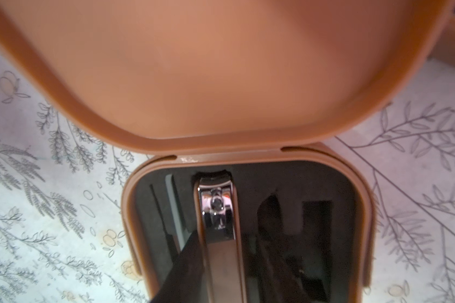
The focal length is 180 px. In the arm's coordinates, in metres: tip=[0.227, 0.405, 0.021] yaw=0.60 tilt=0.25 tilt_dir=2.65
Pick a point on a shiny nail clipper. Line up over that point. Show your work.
Shiny nail clipper: pixel (216, 205)
Where the gripper would land: (230, 244)
Error right in the image ~ -0.007 m
Error up in the image ~ 0.024 m
Image right, in the arm's axes = (cos(yaw), sin(yaw)) = (cos(0.60), sin(0.60)) = (0.825, 0.565)
Image up, in the arm's axes = (-sin(yaw), cos(yaw)) = (-0.565, 0.825)
Move = error right * image right + error up * image up = -0.007 * (0.825, 0.565) + 0.024 * (-0.565, 0.825) = (-0.019, 0.016) m
New position = tip + move = (0.227, 0.405) + (-0.019, 0.016) = (0.208, 0.421) m
Length of the move = sqrt((-0.019)**2 + 0.016**2) = 0.025 m
Lined up before moving (within 0.02 m)? 0.025 >= 0.02, so no
